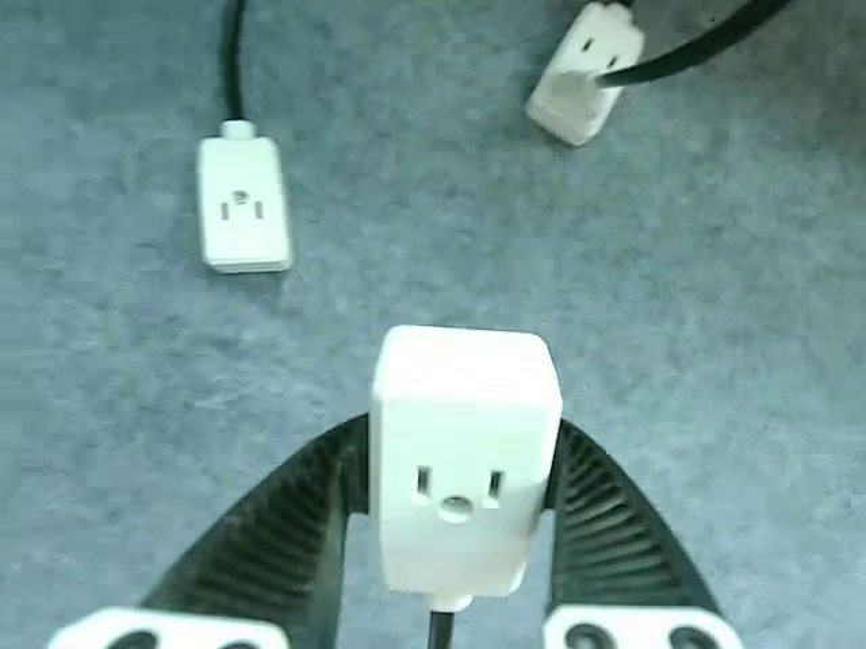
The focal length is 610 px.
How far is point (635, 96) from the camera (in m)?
0.270
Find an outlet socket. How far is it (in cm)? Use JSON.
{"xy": [463, 392], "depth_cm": 10.5}
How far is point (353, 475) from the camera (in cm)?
11.2
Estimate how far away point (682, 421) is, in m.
0.278
